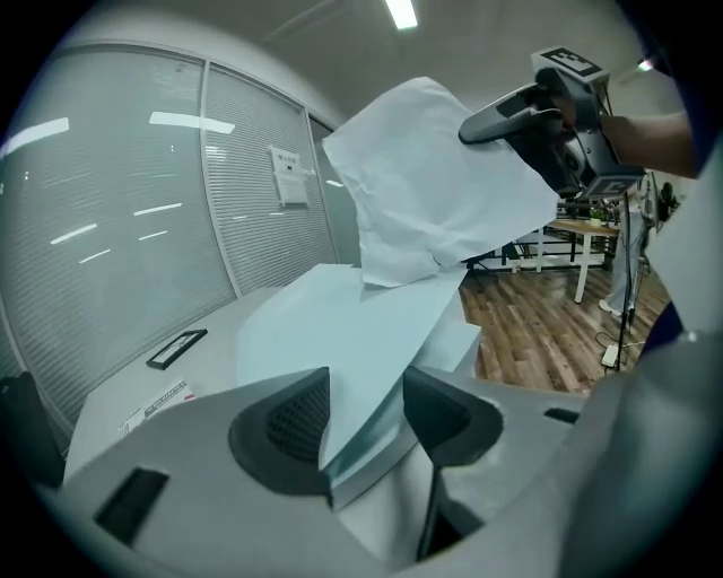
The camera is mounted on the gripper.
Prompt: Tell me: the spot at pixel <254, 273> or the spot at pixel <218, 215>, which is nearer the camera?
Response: The spot at pixel <218, 215>

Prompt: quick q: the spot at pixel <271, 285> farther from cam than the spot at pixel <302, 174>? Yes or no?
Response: No

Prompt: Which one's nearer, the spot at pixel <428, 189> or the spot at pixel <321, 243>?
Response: The spot at pixel <428, 189>

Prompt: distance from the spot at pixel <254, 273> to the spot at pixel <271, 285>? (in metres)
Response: Around 0.145 m

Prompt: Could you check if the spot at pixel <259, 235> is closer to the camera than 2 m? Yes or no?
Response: Yes

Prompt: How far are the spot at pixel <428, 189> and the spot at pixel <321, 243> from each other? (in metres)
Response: Around 1.521 m

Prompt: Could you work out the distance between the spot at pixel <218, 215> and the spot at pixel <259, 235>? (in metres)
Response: Around 0.284 m

